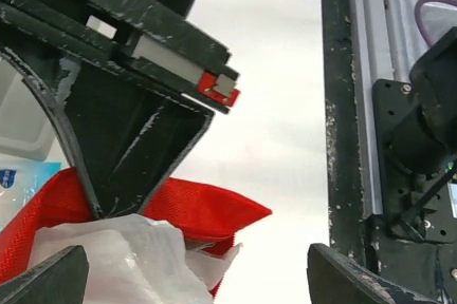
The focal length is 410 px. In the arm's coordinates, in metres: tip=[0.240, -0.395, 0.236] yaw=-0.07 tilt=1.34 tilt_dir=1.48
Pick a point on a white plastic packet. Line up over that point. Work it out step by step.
White plastic packet: pixel (122, 276)
Spot straight below the gripper: (189, 282)
Offset right in the image ≈ -0.028 m
Offset up in the image ≈ -0.002 m
Image right, in the arm's axes = (cos(yaw), sin(yaw)) = (cos(-0.07), sin(-0.07)) = (0.998, -0.070)
Image up, in the arm's axes = (-sin(yaw), cos(yaw)) = (0.070, 0.998)
Move = offset right × image right + offset up × image up = -0.028 × (0.998, -0.070) + (-0.002) × (0.070, 0.998) = (-0.028, 0.000) m
New position = tip + move = (0.240, -0.395) + (-0.028, 0.000) = (0.212, -0.395) m
Length of the move = √((-0.028)² + 0.000²) = 0.028 m
Lined up to begin with (within 0.02 m)? 0.028 ≥ 0.02, so no
